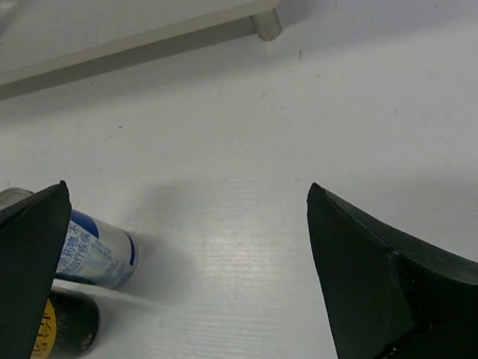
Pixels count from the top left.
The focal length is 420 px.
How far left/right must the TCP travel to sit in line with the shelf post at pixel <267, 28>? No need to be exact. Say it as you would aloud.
right by seven centimetres

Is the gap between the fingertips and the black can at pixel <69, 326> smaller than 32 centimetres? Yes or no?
yes

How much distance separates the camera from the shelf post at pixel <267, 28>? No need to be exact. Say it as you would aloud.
thirty-nine centimetres

